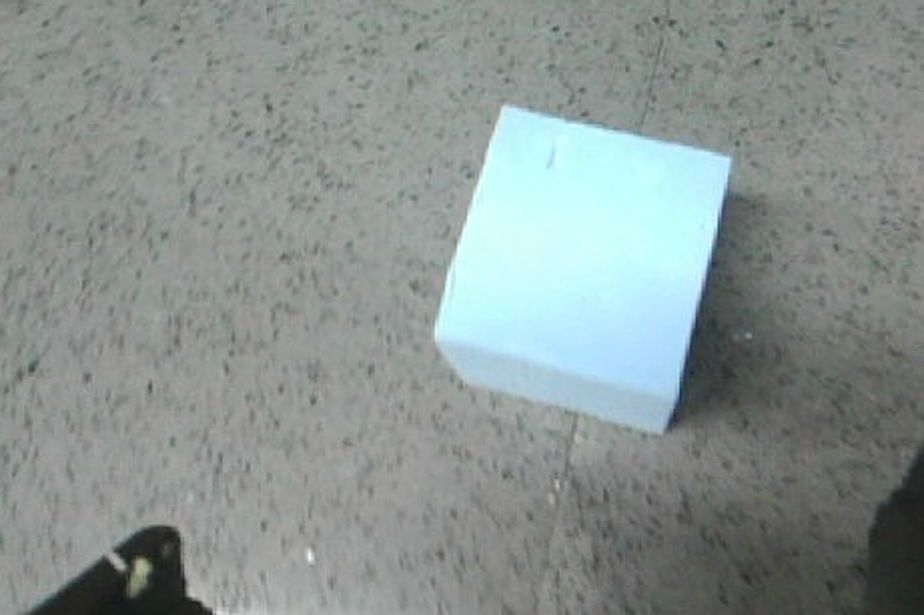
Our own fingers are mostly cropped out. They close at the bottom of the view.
how much to move the arm left or right and up or down so it lines up with the block seen at 590,229
Give it in millimeters.
-> right 15 mm and up 9 mm
